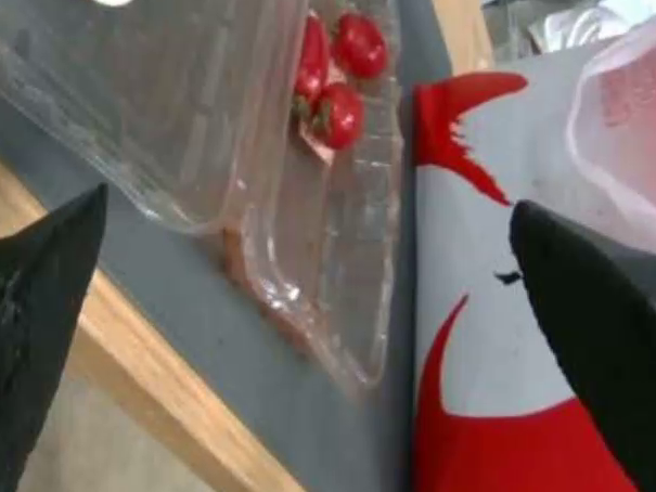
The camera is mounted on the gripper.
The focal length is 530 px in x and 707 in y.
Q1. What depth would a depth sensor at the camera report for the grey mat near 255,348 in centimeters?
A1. Roughly 20.2 centimeters

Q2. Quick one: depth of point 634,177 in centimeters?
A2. Roughly 27.4 centimeters

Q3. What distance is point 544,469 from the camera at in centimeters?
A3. Roughly 27.0 centimeters

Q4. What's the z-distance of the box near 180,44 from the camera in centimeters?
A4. Roughly 17.3 centimeters

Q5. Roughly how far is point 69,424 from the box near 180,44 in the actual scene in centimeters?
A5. Roughly 98.3 centimeters

